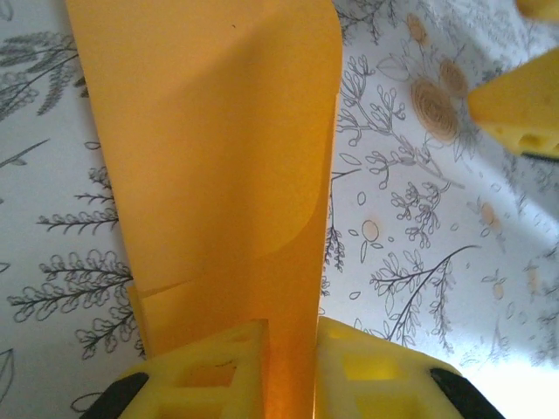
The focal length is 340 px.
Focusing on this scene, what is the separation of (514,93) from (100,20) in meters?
0.162

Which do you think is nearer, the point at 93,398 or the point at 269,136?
the point at 93,398

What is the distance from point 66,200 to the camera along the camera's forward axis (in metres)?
0.087

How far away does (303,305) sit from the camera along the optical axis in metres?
0.092

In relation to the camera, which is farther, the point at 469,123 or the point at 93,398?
the point at 469,123

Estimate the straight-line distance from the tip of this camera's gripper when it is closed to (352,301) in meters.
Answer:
0.039

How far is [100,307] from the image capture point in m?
0.084

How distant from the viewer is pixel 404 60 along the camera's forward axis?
189 mm

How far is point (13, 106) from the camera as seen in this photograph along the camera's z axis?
0.086 m

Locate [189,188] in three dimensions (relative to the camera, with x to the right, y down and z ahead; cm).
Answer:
(-2.7, -0.6, 9.8)

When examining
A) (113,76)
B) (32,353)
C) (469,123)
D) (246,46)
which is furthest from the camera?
(469,123)

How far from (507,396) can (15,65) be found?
22.4 centimetres

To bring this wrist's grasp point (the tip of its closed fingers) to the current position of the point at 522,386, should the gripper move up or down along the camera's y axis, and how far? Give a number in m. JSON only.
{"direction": "down", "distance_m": 0.051}

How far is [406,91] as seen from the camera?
0.181m

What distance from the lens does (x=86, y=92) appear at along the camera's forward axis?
3.80 inches

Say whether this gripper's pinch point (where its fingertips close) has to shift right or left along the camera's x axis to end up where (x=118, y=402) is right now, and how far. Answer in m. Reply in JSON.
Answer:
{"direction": "left", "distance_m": 0.029}

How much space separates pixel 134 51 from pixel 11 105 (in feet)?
0.115

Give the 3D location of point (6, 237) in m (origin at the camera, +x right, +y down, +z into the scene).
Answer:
(-0.064, 0.006, 0.078)

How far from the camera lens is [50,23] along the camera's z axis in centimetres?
9.6

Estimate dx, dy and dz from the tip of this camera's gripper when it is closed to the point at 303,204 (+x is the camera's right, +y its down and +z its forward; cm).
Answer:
(0.5, -3.6, 1.6)

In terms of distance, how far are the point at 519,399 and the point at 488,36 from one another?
0.252 metres

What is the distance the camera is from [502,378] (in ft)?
0.516

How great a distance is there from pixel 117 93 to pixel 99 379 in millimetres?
75

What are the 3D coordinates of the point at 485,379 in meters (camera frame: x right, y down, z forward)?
(0.091, 0.076, 0.151)

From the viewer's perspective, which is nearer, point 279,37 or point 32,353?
point 32,353

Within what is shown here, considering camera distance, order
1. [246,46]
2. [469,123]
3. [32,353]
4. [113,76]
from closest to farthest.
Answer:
1. [32,353]
2. [113,76]
3. [246,46]
4. [469,123]

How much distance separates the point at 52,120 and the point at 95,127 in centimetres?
1.0
